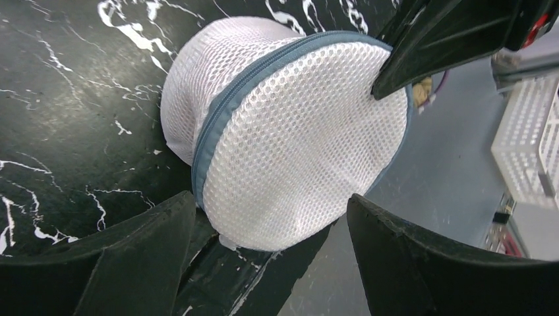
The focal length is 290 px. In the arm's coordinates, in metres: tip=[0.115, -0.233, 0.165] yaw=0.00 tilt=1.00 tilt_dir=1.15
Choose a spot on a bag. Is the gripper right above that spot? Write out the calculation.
Bag: pixel (284, 134)
Going straight down, the gripper lands at: (253, 191)
Gap right in the picture ≈ 0.009 m
Gap up in the picture ≈ 0.032 m
Picture right, in the arm's axes = (cos(yaw), sin(yaw)) = (cos(0.00), sin(0.00)) = (1.000, 0.000)
Picture up, in the arm's axes = (-sin(yaw), cos(yaw)) = (0.000, 1.000)
Move = gap right · picture right + gap up · picture up = 0.009 · (1.000, 0.000) + 0.032 · (0.000, 1.000) = (0.009, 0.032) m
Target = tip + move = (0.115, -0.233) + (0.009, 0.032) = (0.124, -0.201) m
Distance to move = √(0.009² + 0.032²) = 0.033 m
Lined up (within 0.02 m)? 0.033 ≥ 0.02, so no
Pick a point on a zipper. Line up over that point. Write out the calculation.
Zipper: pixel (266, 60)
Going straight down, the gripper lands at: (253, 191)
Gap right in the picture ≈ -0.011 m, ignoring height (the point only appears right of the landing spot because of the viewpoint)
Gap up in the picture ≈ 0.064 m
Picture right, in the arm's axes = (cos(yaw), sin(yaw)) = (cos(0.00), sin(0.00)) = (1.000, 0.000)
Picture up, in the arm's axes = (-sin(yaw), cos(yaw)) = (0.000, 1.000)
Move = gap right · picture right + gap up · picture up = -0.011 · (1.000, 0.000) + 0.064 · (0.000, 1.000) = (-0.011, 0.064) m
Target = tip + move = (0.115, -0.233) + (-0.011, 0.064) = (0.104, -0.169) m
Distance to move = √((-0.011)² + 0.064²) = 0.065 m
Lined up before the move (within 0.02 m)? 0.065 ≥ 0.02, so no
